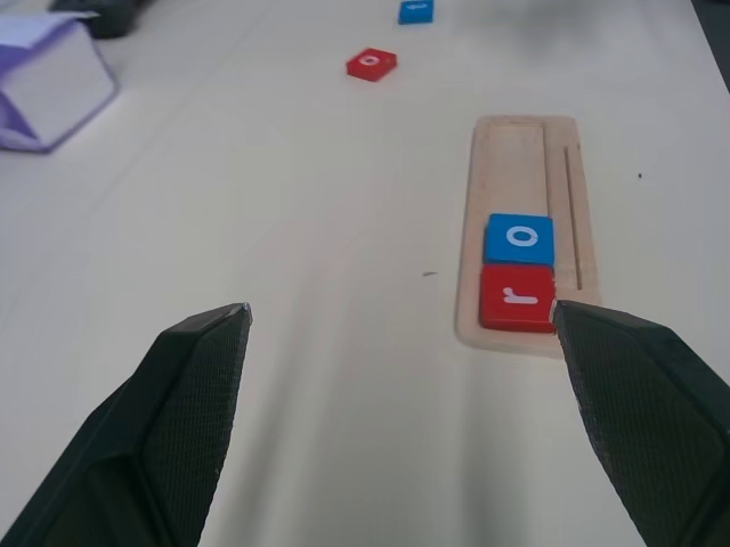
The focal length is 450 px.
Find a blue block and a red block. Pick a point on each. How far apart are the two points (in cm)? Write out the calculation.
Blue block: at (518, 238), depth ≈ 20.1 cm
Red block: at (518, 293), depth ≈ 18.3 cm
Difference across the image ≈ 2.5 cm
Depth difference = 20.1 − 18.3 = 1.8 cm
Total distance = √(difference across the image² + depth difference²) = √(2.5² + 1.8²) = 3.1 cm
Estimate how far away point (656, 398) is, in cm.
6.8
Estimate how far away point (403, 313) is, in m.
0.196
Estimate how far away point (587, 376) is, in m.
0.088
